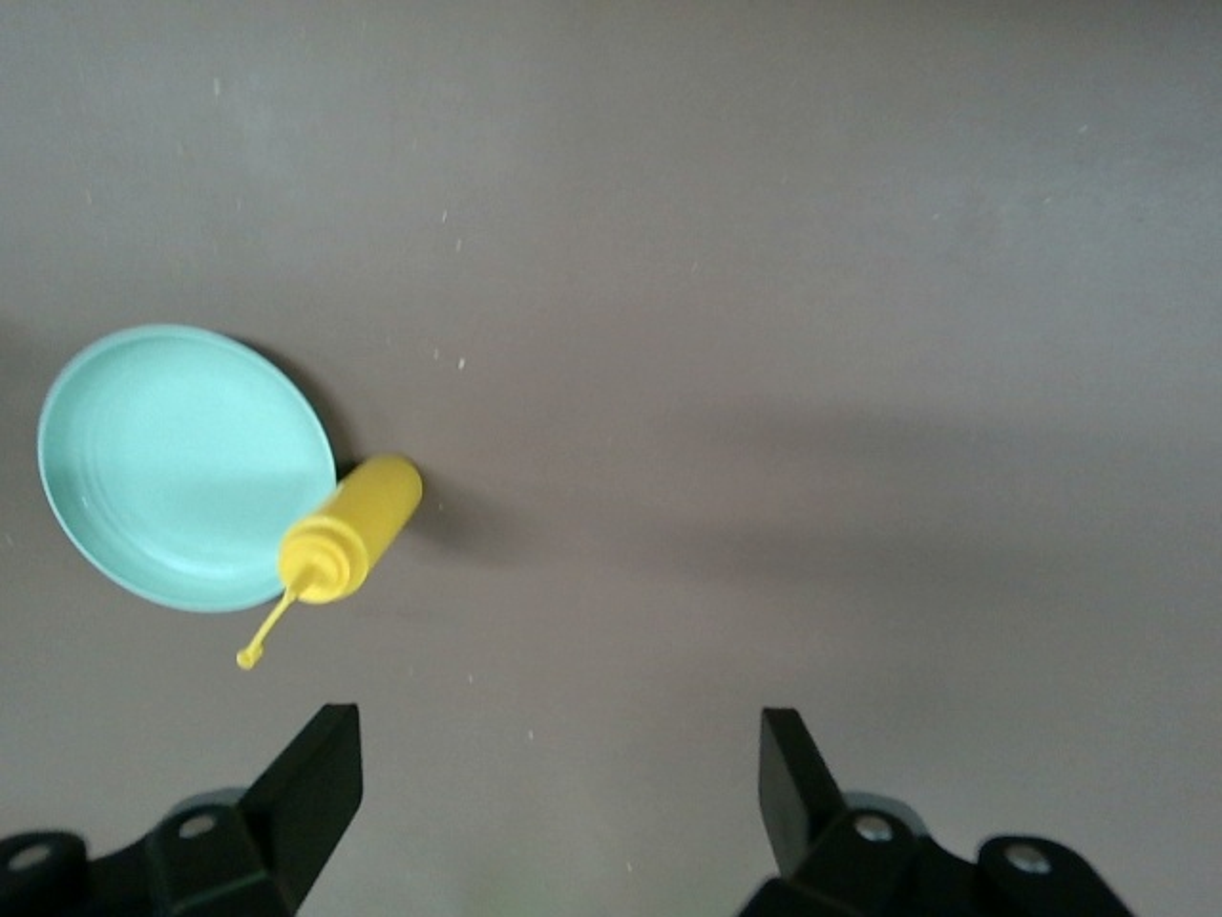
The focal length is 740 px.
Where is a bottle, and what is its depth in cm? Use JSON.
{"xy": [350, 532], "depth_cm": 39.3}
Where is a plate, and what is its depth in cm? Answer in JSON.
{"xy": [182, 470], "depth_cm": 51.5}
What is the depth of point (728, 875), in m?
0.619
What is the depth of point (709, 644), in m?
0.558
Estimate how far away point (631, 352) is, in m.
0.499
